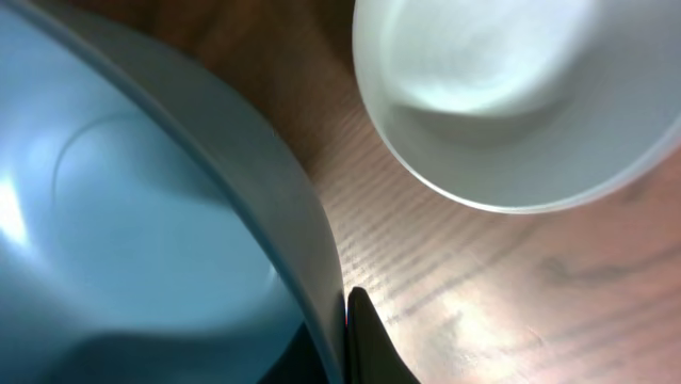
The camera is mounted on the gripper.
larger camera distance the spot at pixel column 257, row 255 or the white bowl at column 501, row 96	the white bowl at column 501, row 96
depth reading for the spot at pixel column 265, row 104	162 mm
3D dist the white bowl at column 501, row 96 to the spot at pixel column 290, row 58	98 mm
point-to-point distance the spot at pixel column 392, row 257–the spot at pixel column 28, row 192	161 mm
viewer distance to the spot at pixel column 392, row 257	181 mm
